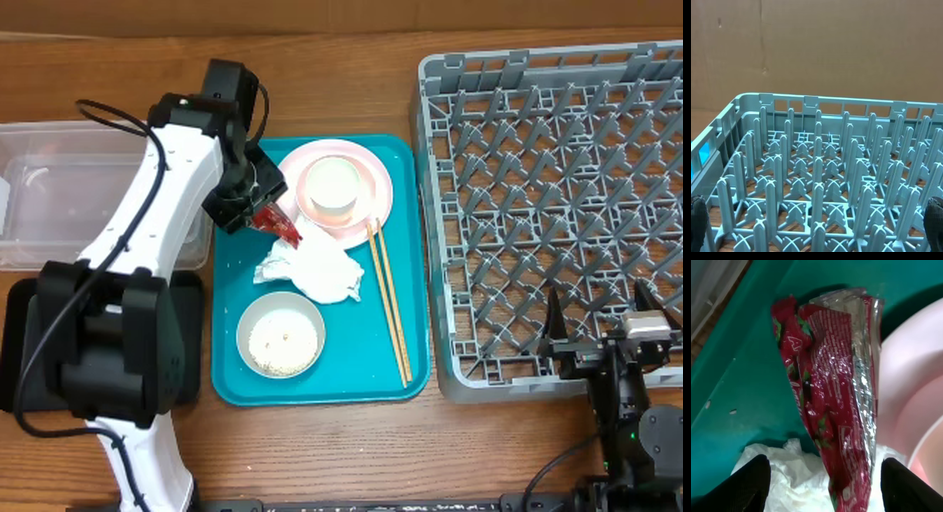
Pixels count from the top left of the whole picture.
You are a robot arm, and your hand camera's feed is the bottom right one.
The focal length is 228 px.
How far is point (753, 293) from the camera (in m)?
0.13
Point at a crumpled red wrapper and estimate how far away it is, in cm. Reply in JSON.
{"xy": [833, 393], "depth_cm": 11.8}
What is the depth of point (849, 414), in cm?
11.9
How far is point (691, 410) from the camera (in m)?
0.16
